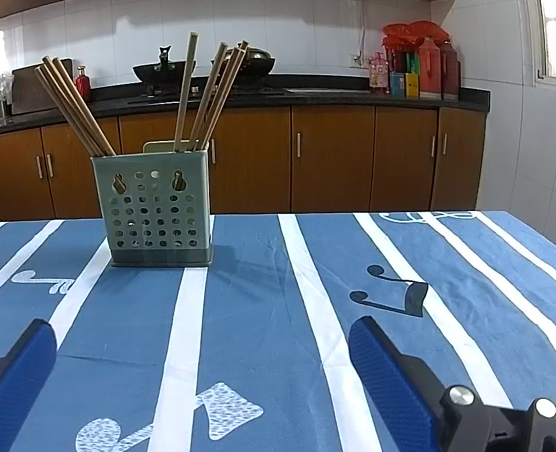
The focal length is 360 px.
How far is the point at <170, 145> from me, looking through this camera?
16.1 in.
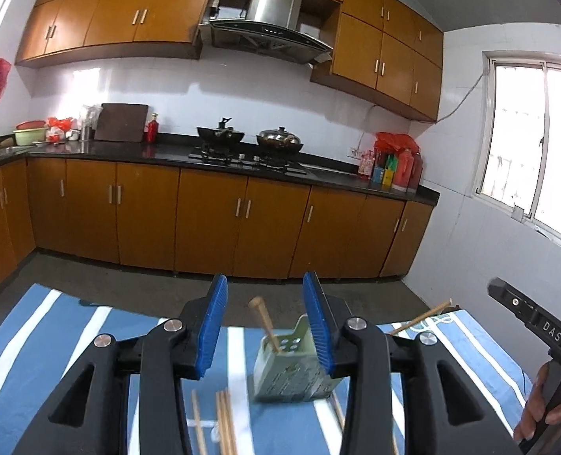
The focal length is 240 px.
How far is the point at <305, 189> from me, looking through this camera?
56.1 in.
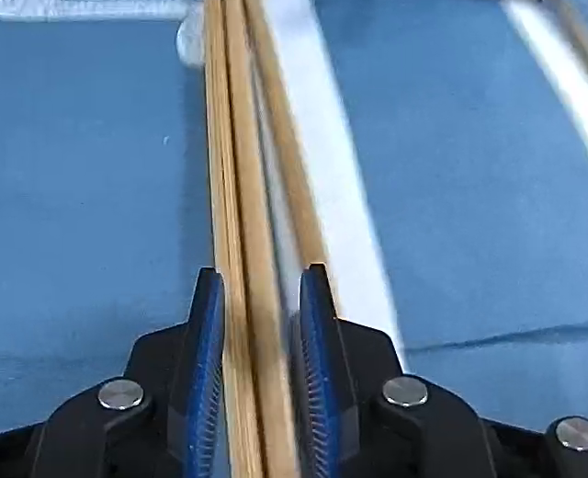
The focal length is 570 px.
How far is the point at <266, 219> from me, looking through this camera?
6.0 in.
